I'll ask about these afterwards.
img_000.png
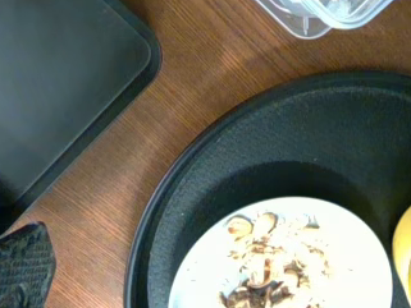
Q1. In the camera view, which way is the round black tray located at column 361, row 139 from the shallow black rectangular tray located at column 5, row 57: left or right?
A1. right

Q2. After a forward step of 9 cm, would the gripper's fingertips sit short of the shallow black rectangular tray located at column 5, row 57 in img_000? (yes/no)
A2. Yes

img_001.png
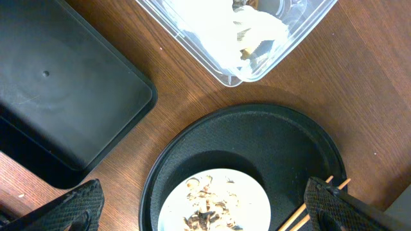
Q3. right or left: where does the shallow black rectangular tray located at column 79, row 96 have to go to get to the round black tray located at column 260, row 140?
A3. right

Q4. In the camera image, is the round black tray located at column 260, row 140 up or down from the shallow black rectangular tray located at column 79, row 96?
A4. down

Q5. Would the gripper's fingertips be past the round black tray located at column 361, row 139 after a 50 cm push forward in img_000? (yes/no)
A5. Yes

